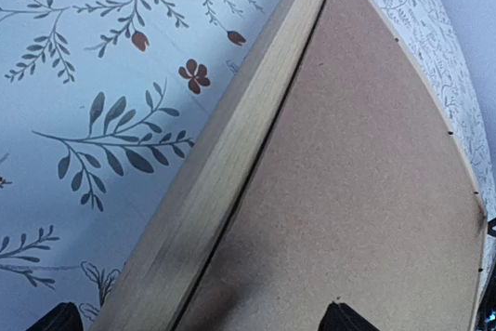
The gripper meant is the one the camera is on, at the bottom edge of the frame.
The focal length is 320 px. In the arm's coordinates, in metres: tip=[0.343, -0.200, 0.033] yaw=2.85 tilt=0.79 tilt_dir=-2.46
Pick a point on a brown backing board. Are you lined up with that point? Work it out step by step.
Brown backing board: pixel (359, 212)
Spot straight below the gripper: (184, 314)
Gap right in the image ≈ 0.112 m
Gap up in the image ≈ 0.036 m
Image right, in the arm's axes = (cos(yaw), sin(yaw)) = (cos(2.85), sin(2.85)) = (-0.958, 0.287)
Image up, in the arm's axes = (-sin(yaw), cos(yaw)) = (-0.287, -0.958)
Move = gap right * image right + gap up * image up = 0.112 * (-0.958, 0.287) + 0.036 * (-0.287, -0.958) = (-0.118, -0.002) m
New position = tip + move = (0.343, -0.200) + (-0.118, -0.002) = (0.225, -0.202) m
Length of the move = sqrt((-0.118)^2 + (-0.002)^2) = 0.118 m
Lined up (within 0.02 m)? 0.118 >= 0.02, so no
